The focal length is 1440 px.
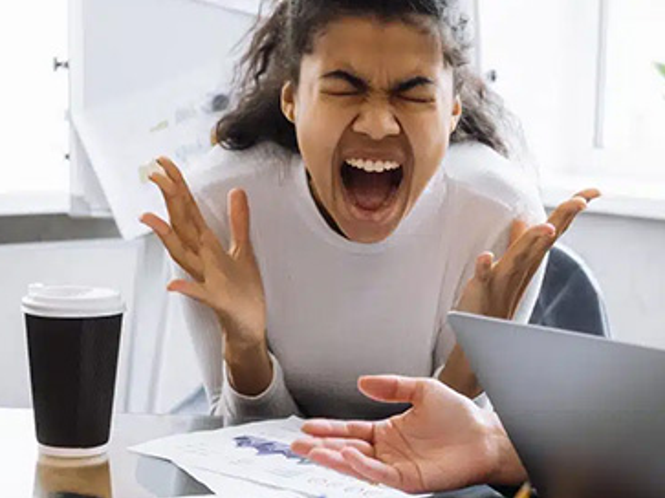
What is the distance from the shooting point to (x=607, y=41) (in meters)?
3.52

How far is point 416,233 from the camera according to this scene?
6.72 ft

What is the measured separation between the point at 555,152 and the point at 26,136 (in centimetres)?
129

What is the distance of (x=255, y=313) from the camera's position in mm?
1787

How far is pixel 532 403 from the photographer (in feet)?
3.64

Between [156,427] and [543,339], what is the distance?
63 cm

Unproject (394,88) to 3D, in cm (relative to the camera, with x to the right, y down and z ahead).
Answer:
(8, -20, 183)

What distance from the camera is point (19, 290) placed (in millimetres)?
2920

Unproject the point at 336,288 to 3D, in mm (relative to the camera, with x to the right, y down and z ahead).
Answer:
(5, 56, 2027)

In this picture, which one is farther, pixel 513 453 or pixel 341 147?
pixel 341 147

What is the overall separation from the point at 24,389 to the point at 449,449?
5.98 feet

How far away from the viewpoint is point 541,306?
194 centimetres

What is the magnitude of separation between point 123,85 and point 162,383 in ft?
2.27

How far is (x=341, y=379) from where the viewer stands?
190 centimetres

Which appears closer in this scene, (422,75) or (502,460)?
(502,460)

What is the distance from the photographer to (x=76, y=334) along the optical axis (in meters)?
1.36

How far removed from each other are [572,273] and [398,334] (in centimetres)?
25

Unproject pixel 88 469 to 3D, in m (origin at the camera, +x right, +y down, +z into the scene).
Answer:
(-0.23, 0.21, 1.35)

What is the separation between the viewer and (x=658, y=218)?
3.02m

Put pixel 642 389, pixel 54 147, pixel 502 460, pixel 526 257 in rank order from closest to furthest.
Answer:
pixel 642 389 < pixel 502 460 < pixel 526 257 < pixel 54 147

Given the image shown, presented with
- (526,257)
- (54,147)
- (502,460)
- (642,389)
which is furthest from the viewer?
(54,147)

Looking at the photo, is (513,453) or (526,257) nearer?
(513,453)

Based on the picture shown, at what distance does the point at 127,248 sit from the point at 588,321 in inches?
54.0
